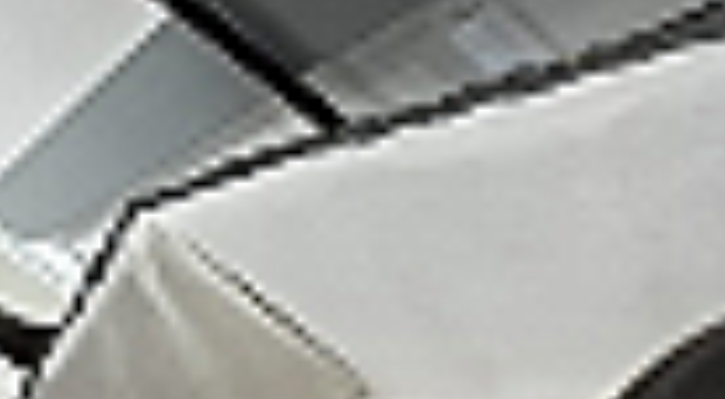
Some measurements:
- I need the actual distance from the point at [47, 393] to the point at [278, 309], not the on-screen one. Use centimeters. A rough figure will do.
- 11 centimeters
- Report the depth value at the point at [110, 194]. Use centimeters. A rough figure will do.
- 125 centimeters
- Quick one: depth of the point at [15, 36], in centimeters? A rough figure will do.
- 105 centimeters
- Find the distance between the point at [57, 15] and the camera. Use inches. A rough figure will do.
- 38 inches
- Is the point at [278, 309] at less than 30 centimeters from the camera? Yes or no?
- no
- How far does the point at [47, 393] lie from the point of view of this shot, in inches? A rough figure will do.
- 16 inches
